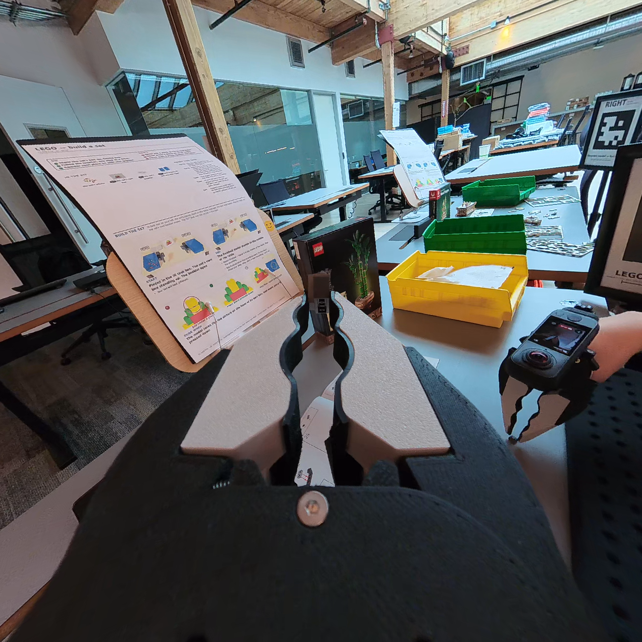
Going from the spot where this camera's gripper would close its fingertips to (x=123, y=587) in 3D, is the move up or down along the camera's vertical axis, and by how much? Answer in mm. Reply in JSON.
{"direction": "down", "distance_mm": 55}

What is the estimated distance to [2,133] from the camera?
2.856 meters

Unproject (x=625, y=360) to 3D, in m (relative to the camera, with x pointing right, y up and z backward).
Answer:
(0.363, -0.047, -0.321)

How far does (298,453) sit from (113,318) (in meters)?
3.239

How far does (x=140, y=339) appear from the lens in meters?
2.479

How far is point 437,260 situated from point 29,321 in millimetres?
1621

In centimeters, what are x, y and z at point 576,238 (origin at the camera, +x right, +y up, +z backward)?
(85.2, 27.4, -89.6)

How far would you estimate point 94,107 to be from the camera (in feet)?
11.278

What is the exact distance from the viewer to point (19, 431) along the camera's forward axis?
67.18 inches

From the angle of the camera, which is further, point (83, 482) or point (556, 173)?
point (556, 173)

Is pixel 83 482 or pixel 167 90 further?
pixel 167 90

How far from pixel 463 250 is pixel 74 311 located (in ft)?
5.682

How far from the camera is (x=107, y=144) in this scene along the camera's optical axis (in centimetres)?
48.0

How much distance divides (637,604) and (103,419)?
218.9 centimetres

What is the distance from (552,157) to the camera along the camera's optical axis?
71.92 inches

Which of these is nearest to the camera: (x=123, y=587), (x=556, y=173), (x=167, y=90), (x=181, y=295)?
(x=123, y=587)

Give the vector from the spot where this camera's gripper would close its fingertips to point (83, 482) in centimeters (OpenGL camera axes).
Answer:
(-40.7, -29.2, -31.0)

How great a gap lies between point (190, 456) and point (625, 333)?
18.52 inches

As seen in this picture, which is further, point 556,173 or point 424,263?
point 556,173

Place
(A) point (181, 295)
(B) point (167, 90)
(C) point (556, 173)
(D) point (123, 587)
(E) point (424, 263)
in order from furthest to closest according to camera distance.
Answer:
(B) point (167, 90) → (C) point (556, 173) → (E) point (424, 263) → (A) point (181, 295) → (D) point (123, 587)

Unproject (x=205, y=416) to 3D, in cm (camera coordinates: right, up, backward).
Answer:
(-3.1, -2.6, -7.2)

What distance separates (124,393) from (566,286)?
239.7 cm

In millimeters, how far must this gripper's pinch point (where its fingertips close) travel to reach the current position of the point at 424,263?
781

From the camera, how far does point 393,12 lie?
496.6cm

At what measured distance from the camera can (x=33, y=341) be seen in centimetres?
120.1

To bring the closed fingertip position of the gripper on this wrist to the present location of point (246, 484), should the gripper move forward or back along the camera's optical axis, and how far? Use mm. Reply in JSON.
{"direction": "back", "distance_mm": 96}

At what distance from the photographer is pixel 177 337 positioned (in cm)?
44.5
